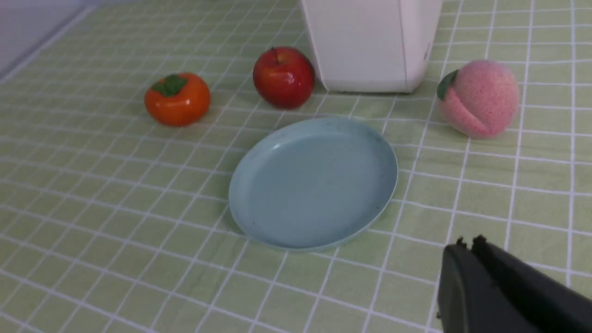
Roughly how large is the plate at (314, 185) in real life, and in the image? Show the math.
Real size ~ 18.6 cm
Opposite edges: (228, 193), (397, 174)
Size in pixels = sqrt((397 - 228)**2 + (193 - 174)**2) = 170 px
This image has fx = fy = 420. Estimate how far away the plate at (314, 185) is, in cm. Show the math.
Depth = focal length * real size / size in pixels = 420 * 18.6 / 170 = 46.0 cm
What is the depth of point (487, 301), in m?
0.086
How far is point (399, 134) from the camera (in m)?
0.481
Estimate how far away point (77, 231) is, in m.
0.516
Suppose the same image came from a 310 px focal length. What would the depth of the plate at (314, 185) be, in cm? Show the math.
Depth = focal length * real size / size in pixels = 310 * 18.6 / 170 = 33.9 cm
